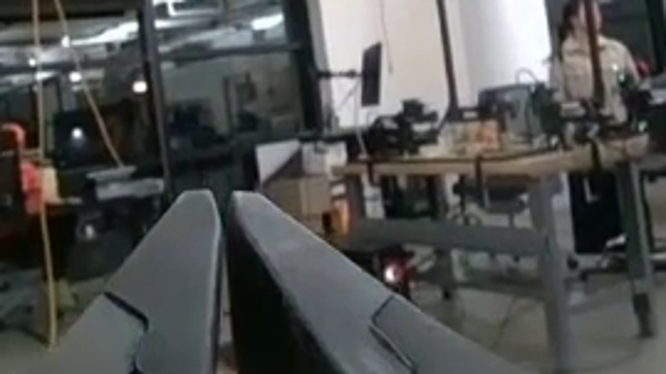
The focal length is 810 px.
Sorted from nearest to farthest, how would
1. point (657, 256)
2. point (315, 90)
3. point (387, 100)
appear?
1. point (657, 256)
2. point (387, 100)
3. point (315, 90)

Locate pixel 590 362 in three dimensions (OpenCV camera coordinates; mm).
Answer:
(937, 647, 3395)

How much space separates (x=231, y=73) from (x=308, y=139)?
695 mm

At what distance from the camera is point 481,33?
4627 mm

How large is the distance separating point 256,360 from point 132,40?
5.29 metres

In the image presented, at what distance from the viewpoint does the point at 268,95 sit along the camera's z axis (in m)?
5.61

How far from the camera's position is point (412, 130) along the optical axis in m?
4.33

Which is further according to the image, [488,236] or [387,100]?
[387,100]

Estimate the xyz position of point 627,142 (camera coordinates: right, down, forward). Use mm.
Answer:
(1172, -197, 3620)

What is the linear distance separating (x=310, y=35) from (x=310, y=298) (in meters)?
5.64

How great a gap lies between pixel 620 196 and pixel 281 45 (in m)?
2.65

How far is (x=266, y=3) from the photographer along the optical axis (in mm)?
5621

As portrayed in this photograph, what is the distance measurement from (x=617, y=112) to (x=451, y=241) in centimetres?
88.0

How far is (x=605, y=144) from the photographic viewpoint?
3.61 m

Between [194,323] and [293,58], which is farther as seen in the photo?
[293,58]

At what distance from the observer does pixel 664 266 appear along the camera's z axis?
4.36m

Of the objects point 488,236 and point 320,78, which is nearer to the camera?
point 488,236

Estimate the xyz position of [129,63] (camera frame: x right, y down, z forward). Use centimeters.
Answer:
(-131.6, -80.4, 511.8)

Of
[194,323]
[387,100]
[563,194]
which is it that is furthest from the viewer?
[387,100]

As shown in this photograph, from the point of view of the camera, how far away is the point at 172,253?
0.278 feet

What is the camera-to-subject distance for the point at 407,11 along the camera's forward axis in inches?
202.74

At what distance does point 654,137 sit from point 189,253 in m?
3.92

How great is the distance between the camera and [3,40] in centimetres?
471.8
